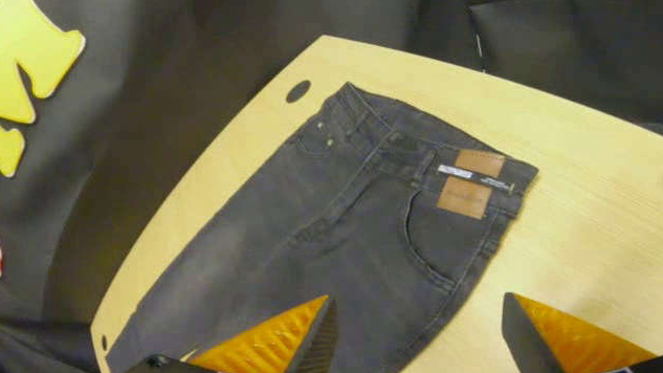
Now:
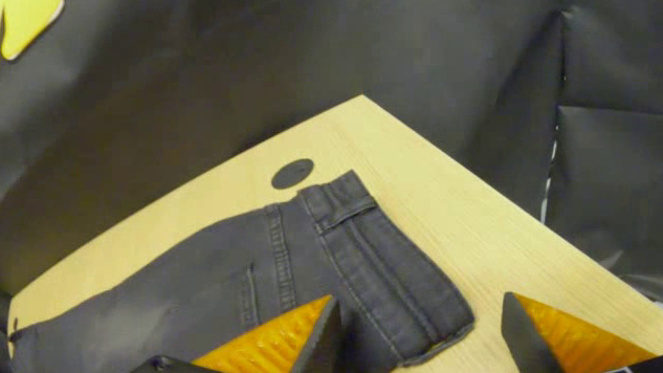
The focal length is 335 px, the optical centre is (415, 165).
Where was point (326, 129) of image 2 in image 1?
[312, 63]
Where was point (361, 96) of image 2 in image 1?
[324, 36]
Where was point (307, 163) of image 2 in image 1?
[306, 83]
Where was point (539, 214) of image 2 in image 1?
hidden
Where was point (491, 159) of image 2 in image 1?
[430, 57]
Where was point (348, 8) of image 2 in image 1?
out of view
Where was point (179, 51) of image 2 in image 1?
[192, 43]
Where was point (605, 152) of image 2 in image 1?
[516, 33]
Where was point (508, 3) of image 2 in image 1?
out of view
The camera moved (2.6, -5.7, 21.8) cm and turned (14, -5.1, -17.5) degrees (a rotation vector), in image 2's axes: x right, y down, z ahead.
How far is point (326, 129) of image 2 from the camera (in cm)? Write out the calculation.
Match in image 1: (312, 63)
Lens distortion: too large to triangulate
Depth by eye ≈ 43.0 cm
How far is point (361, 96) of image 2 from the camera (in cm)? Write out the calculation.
Match in image 1: (324, 36)
Lens distortion: too large to triangulate
Depth by eye ≈ 48.7 cm
